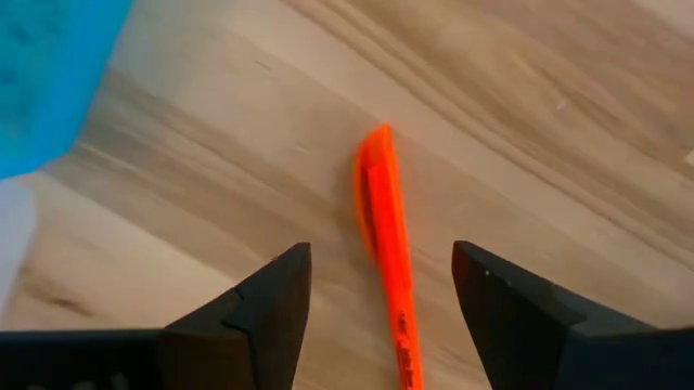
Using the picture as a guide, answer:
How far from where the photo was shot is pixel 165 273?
0.490 feet

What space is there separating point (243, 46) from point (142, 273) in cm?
10.4

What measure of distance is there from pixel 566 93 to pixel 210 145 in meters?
0.133

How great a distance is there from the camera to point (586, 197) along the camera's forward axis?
0.134m

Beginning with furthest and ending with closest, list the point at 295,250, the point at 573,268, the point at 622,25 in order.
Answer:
the point at 573,268 → the point at 622,25 → the point at 295,250

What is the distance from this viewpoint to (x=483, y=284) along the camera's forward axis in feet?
0.283

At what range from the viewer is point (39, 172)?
14.1 cm

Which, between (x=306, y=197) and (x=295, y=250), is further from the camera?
(x=306, y=197)

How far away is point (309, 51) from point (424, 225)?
0.079 metres

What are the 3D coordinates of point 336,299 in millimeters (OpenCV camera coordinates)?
(-7, 44, 149)

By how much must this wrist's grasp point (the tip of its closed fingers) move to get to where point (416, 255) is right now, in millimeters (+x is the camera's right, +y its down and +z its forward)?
(15, 6, 33)

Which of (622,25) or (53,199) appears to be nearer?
(622,25)

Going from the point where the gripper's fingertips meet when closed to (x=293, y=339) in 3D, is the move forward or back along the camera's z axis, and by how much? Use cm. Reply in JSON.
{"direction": "back", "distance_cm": 2.5}

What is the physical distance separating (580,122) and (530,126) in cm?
1.8

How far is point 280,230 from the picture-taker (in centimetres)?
14.3

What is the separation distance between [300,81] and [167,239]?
8.5 centimetres

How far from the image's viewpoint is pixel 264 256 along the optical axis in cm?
14.5

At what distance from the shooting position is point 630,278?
14.1cm

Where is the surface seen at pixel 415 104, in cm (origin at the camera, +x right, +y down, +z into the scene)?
(2.3, -3.3, 12.9)

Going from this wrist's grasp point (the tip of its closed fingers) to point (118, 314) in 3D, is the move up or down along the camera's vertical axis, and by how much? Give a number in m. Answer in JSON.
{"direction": "down", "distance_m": 0.035}

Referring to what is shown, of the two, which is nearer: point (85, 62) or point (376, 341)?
point (85, 62)

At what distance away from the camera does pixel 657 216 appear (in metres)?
0.134

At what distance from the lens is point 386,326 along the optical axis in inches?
5.90

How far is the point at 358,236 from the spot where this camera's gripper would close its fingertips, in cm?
3.3

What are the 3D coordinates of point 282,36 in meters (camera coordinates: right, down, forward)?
(-0.026, -0.057, 0.126)

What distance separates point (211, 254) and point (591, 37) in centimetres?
16.4

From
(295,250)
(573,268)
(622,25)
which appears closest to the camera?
(295,250)
